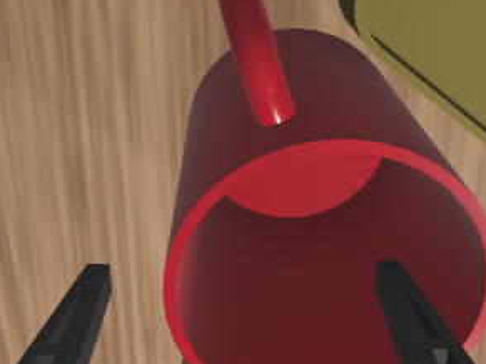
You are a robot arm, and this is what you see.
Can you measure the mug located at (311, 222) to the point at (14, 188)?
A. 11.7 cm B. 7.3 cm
A
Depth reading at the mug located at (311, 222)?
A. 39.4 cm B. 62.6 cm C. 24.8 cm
C
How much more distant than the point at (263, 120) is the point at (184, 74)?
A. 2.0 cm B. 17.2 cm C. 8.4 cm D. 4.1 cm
C
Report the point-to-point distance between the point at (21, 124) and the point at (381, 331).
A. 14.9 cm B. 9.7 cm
A
